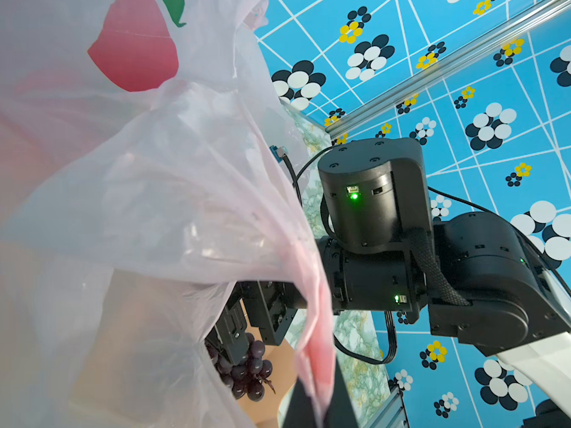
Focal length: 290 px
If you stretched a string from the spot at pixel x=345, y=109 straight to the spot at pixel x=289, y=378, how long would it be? The spot at pixel x=345, y=109 and the spot at pixel x=289, y=378 are 69.8 centimetres apart.
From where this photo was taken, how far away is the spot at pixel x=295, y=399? The camera is separated from the spot at pixel x=295, y=399 by 7.2 centimetres.
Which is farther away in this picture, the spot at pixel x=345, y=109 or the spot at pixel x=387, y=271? In terms of distance to the camera, between the spot at pixel x=345, y=109 and the spot at pixel x=387, y=271 the larger belongs to the spot at pixel x=345, y=109.
